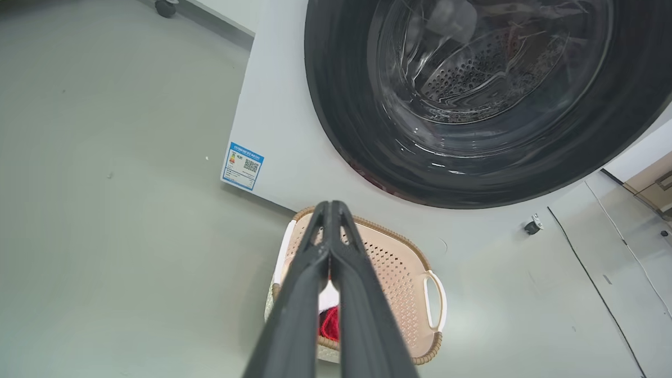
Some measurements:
Input: What's the distance between pixel (374, 128) and pixel (514, 359)? (Unit: inches)
Output: 29.1 inches
Input: Check if pixel (111, 84) is closer to camera than pixel (485, 300). Yes or no?
Output: yes
Input: What's the depth to pixel (123, 255)? (Unit: inches)
Output: 17.4 inches
Input: Depth comparison between pixel (103, 99) and pixel (226, 71): which is farther?
Output: pixel (226, 71)
Input: Check which of pixel (514, 359) and pixel (374, 128) is farther from the camera.
Output: pixel (514, 359)
Input: How far apart, point to point, are pixel (111, 84) and pixel (103, 99)? (Unit: inches)
Output: 2.6 inches
Input: What is the direct line distance between pixel (123, 255) and pixel (226, 71)? (Unit: inches)
Output: 29.3 inches
